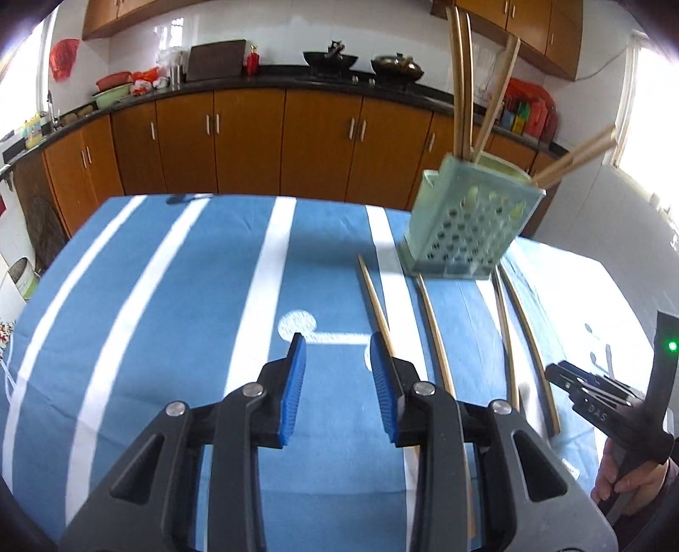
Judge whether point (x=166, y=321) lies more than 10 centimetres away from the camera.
yep
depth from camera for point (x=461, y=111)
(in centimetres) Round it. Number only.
15
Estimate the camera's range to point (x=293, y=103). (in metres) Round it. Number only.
1.05
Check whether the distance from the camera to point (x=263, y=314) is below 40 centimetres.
yep
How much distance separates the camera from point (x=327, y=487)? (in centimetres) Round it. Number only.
13
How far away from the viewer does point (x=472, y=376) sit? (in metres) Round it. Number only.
0.20
